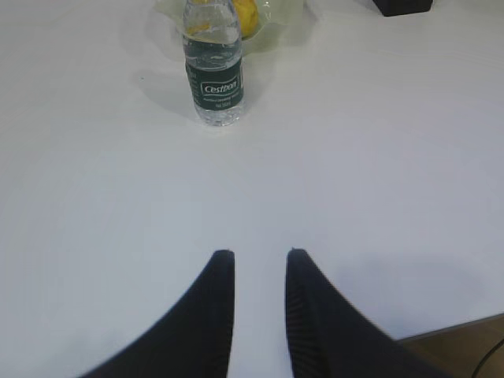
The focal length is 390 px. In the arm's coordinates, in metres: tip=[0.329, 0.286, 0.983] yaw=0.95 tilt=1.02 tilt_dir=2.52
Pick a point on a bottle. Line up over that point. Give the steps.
Bottle: pixel (213, 35)
Going straight down, the gripper lands: below the image
Gap right in the image ≈ -0.042 m
Gap up in the image ≈ 0.280 m
Image right, in the arm's axes = (cos(yaw), sin(yaw)) = (cos(0.95), sin(0.95)) = (0.582, 0.813)
Image up, in the arm's axes = (-sin(yaw), cos(yaw)) = (-0.813, 0.582)
Move = gap right × image right + gap up × image up = -0.042 × (0.582, 0.813) + 0.280 × (-0.813, 0.582) = (-0.252, 0.129) m
Goal = tip + move = (0.329, 0.286) + (-0.252, 0.129) = (0.077, 0.415) m
Distance to move = √((-0.252)² + 0.129²) = 0.283 m
Already lined up (within 0.02 m)? 0.283 ≥ 0.02, so no
